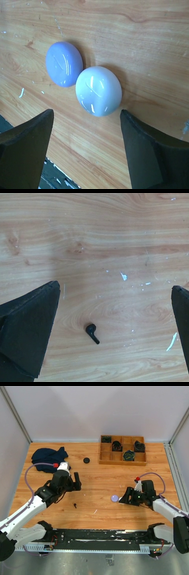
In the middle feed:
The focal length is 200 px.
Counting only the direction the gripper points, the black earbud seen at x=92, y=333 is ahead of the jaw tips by 2 cm.
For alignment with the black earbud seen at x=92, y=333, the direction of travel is left.
